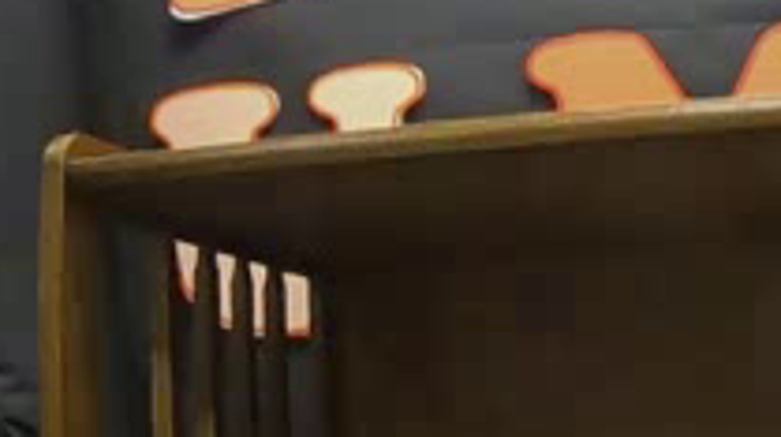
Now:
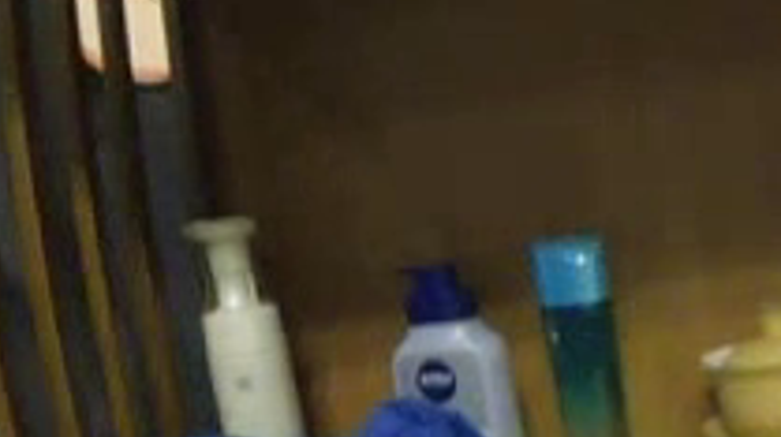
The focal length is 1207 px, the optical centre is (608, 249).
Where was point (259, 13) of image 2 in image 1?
[390, 333]
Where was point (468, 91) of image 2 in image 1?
[570, 419]
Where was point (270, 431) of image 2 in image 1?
out of view
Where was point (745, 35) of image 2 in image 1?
out of view
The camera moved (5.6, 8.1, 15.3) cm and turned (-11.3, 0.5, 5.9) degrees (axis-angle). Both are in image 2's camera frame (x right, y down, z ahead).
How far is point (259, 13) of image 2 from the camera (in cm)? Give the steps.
Match in image 1: (390, 333)
Lens distortion: too large to triangulate
Depth ≈ 73.9 cm
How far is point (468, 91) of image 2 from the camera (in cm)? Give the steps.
Match in image 1: (570, 419)
Lens distortion: too large to triangulate
Depth ≈ 72.6 cm
